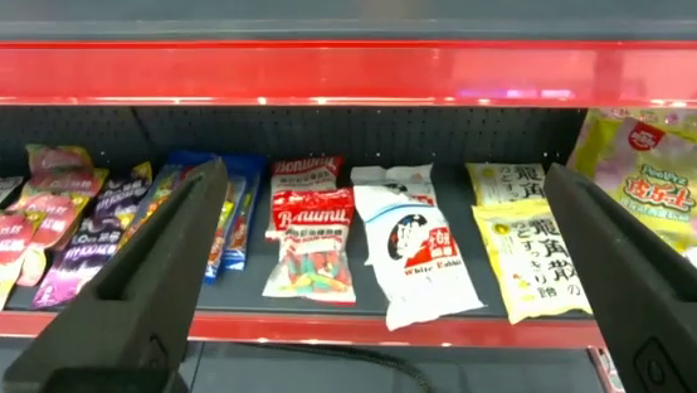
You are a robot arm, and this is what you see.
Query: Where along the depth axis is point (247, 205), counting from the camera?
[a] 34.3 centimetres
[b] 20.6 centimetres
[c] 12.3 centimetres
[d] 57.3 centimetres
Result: [d] 57.3 centimetres
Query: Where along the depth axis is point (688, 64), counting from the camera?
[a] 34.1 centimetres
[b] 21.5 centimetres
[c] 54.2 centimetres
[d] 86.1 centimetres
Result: [b] 21.5 centimetres
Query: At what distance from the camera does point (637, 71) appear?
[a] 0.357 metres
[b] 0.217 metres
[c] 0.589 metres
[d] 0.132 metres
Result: [b] 0.217 metres
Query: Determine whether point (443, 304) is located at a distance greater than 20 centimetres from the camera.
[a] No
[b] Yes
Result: [b] Yes
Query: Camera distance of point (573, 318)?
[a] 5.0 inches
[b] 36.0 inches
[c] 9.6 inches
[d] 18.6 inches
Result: [d] 18.6 inches
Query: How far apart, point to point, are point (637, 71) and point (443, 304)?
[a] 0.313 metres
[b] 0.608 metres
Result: [a] 0.313 metres
